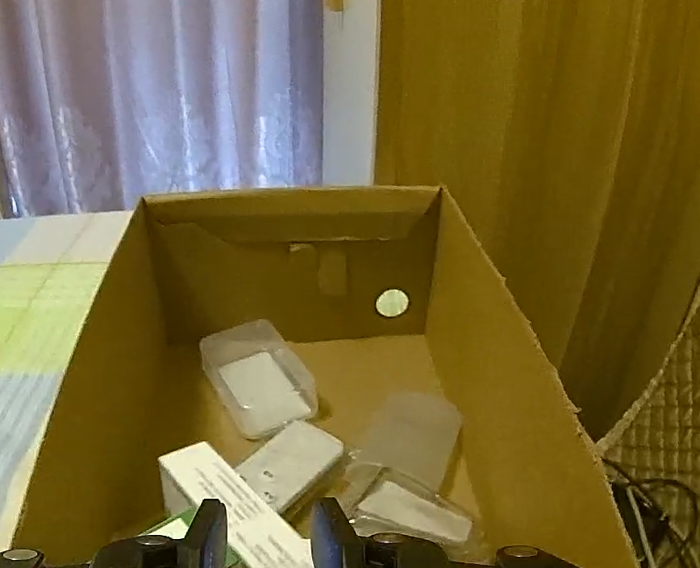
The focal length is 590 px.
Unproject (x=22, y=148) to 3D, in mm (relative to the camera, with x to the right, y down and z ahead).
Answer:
(-835, -381, 1389)

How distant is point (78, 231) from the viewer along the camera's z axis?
24.40 inches

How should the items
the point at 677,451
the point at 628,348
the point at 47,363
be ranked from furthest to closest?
the point at 628,348 > the point at 677,451 > the point at 47,363

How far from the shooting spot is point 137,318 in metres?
0.364

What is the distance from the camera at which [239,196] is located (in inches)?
15.75

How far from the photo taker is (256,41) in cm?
135.0

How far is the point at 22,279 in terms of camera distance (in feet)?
1.756

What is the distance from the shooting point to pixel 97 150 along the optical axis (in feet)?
4.783

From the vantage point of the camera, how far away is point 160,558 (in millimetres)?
91

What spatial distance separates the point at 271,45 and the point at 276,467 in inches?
48.70

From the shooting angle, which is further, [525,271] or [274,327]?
[525,271]

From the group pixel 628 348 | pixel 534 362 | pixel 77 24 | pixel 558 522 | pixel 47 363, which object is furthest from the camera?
pixel 77 24

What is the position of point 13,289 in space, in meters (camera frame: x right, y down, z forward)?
(-0.322, -0.002, 0.520)

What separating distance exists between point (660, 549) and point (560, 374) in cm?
30.2

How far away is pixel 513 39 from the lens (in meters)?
0.597

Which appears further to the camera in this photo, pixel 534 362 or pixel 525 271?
pixel 525 271

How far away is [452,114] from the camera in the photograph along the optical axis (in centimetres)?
64.1

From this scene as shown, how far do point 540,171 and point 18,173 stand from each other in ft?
4.343

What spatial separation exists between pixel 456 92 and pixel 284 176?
3.179 ft

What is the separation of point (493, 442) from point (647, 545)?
18.66 inches

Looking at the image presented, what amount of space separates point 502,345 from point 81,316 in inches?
14.12

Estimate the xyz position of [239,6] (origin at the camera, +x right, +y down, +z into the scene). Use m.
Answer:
(-0.236, -0.660, 1.302)

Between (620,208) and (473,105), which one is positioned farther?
(620,208)
